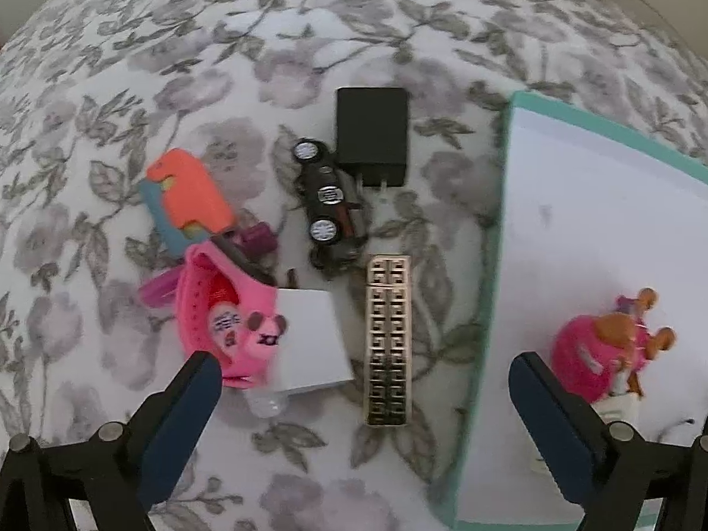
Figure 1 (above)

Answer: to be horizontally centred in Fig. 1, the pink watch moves right.
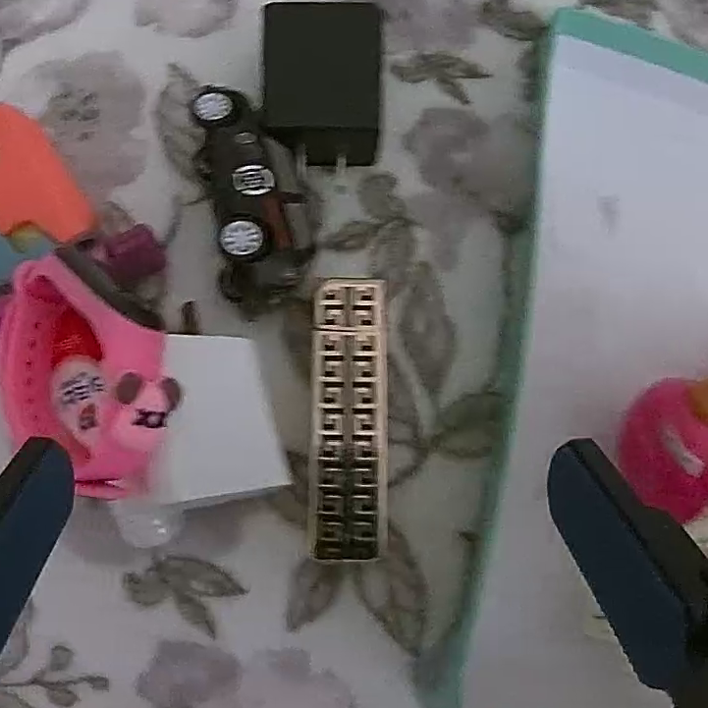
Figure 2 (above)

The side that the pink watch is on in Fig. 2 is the left.
